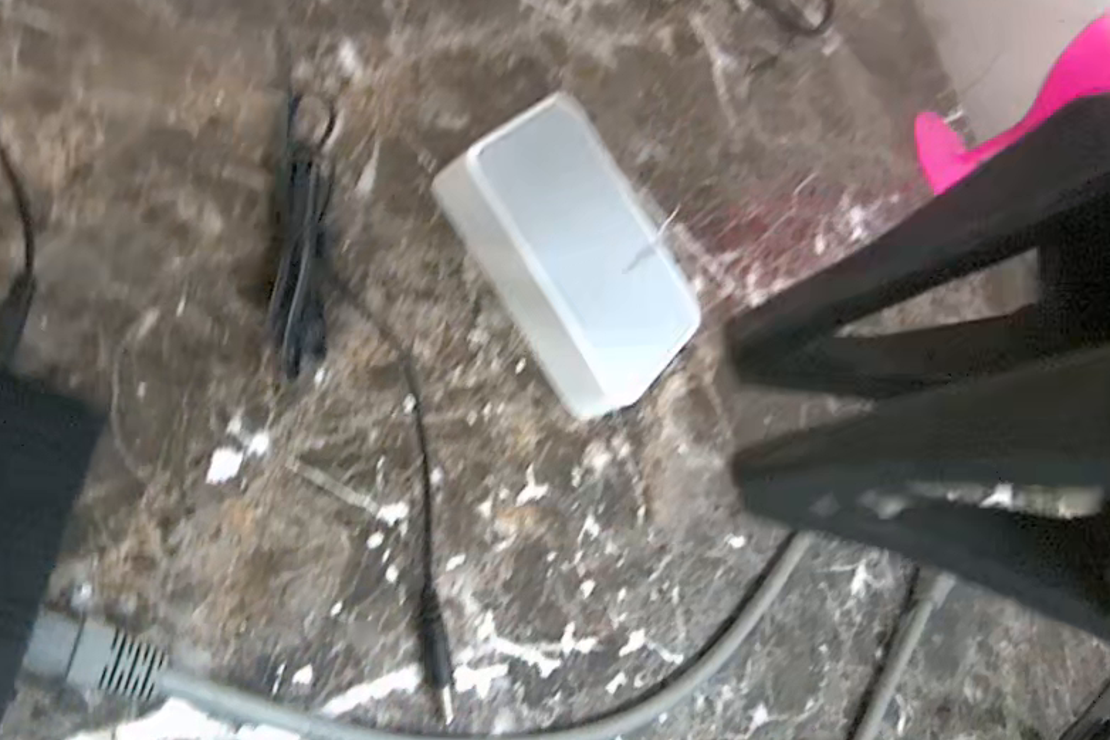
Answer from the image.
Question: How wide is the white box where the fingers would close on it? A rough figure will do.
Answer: ~0.10 meters

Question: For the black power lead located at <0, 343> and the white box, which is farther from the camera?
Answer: The white box

